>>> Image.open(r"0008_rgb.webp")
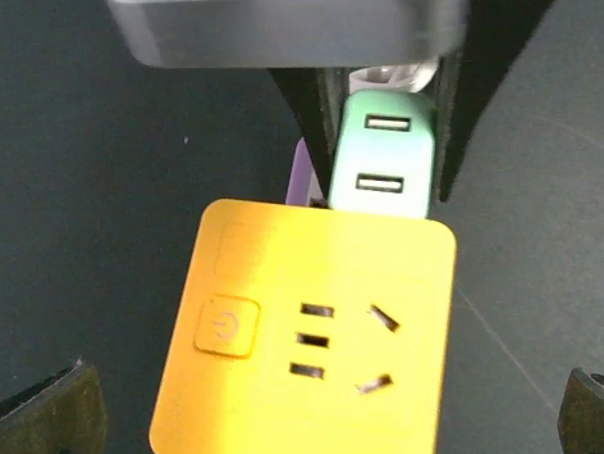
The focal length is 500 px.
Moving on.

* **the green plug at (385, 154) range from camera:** 133 millimetres
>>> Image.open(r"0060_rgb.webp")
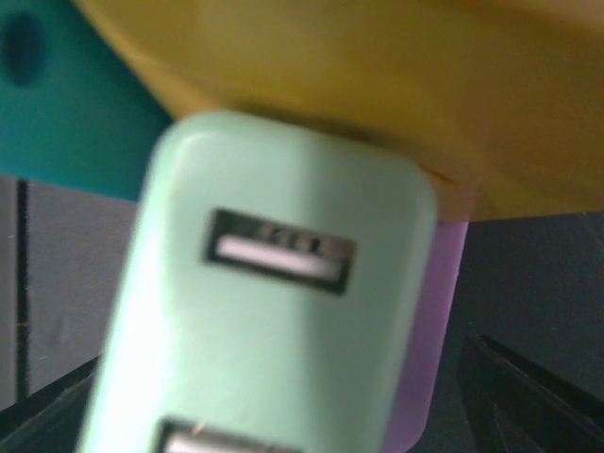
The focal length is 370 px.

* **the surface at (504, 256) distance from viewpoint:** 107 millimetres
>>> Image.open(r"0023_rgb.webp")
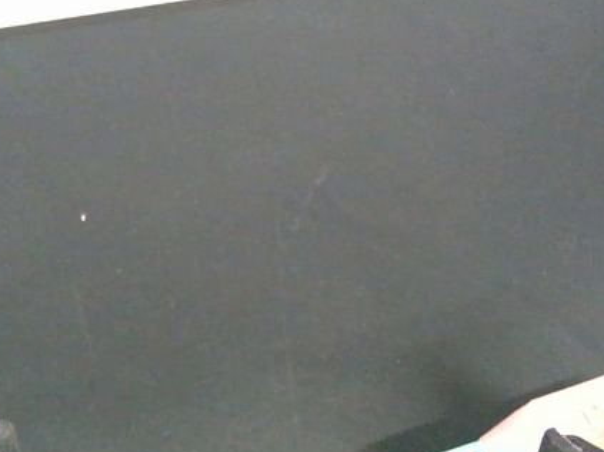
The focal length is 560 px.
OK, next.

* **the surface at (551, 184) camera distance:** 443 millimetres
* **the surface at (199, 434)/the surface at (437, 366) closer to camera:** The surface at (199, 434)
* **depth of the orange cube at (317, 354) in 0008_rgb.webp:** 103 millimetres
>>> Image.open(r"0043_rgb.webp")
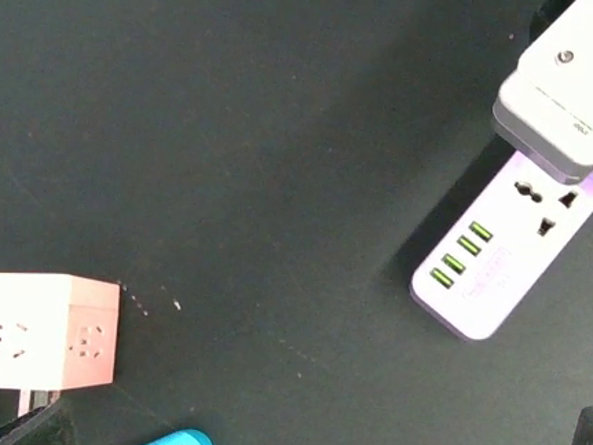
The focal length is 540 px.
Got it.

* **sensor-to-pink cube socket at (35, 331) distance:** 274 millimetres
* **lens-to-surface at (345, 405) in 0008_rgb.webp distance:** 99 millimetres
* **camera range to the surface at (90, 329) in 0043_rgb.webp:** 298 millimetres
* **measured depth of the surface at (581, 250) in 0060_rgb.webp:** 107 millimetres
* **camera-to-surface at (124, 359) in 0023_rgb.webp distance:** 314 millimetres
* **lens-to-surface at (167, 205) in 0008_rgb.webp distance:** 223 millimetres
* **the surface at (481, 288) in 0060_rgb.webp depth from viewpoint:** 107 millimetres
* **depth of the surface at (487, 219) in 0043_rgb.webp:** 274 millimetres
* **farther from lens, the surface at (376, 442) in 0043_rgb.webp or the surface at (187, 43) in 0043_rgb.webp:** The surface at (187, 43) in 0043_rgb.webp
